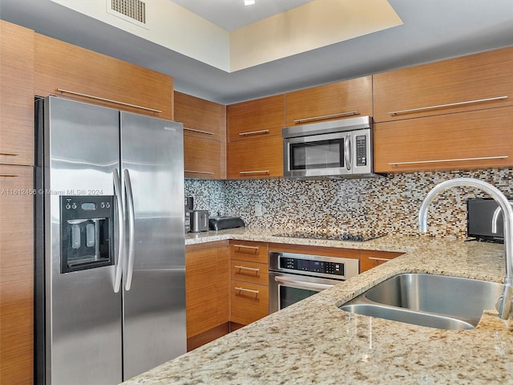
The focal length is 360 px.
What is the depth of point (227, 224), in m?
3.48
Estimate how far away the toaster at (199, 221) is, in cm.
324.6
